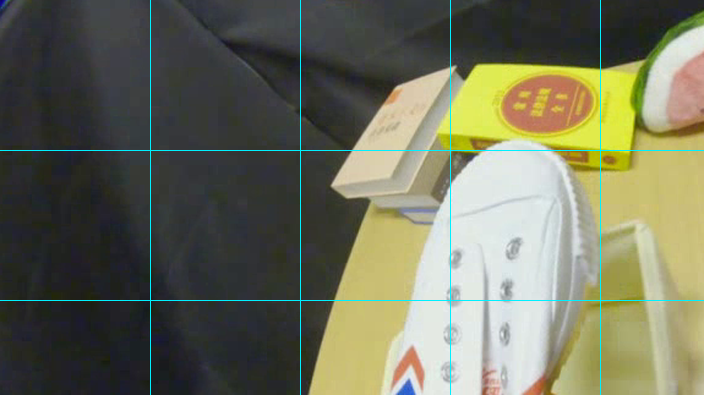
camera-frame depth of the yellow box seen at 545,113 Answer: 0.458m
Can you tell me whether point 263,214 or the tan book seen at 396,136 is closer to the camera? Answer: the tan book seen at 396,136
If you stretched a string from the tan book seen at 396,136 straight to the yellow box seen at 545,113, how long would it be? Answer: 0.233m
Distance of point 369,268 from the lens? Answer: 0.679m
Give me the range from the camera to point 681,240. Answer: 0.290m
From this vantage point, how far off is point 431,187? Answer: 0.548m
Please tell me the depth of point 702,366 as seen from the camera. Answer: 0.203m
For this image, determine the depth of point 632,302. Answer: 0.279m
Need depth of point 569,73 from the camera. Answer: 0.479m
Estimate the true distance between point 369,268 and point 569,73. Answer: 0.484m
